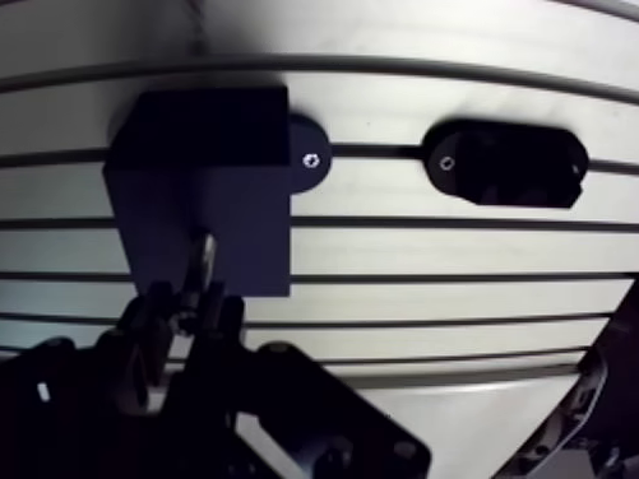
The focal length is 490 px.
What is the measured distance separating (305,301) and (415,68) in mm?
178

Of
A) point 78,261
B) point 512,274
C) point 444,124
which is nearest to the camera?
point 444,124

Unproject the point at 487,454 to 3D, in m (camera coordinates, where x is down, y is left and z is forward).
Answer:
(0.258, -0.209, 0.528)

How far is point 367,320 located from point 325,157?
15.9 cm

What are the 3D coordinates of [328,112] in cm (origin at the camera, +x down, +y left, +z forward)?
(-6.5, -0.5, 24.4)

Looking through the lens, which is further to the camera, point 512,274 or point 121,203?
point 512,274

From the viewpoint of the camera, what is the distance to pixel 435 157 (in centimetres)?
25.4

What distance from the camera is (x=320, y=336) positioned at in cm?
36.8

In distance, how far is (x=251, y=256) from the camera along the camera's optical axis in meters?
0.21

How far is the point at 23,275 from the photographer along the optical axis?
31.5 cm

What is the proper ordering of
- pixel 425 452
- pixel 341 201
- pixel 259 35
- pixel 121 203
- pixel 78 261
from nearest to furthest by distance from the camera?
pixel 425 452 → pixel 121 203 → pixel 259 35 → pixel 341 201 → pixel 78 261

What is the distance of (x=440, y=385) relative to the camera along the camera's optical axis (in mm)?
414

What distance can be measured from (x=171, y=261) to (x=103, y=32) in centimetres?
11.6

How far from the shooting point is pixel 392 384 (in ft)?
1.35

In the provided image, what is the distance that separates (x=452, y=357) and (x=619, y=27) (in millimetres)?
294

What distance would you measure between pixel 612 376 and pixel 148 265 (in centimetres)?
302.0

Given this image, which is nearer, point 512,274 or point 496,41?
point 496,41

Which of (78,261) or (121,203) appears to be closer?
(121,203)

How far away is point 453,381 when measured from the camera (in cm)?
41.6

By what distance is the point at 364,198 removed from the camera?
0.28 metres

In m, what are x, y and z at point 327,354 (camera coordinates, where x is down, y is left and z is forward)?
(0.092, -0.007, 0.385)

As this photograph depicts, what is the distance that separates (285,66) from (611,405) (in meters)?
3.42

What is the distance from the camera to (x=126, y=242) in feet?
0.66
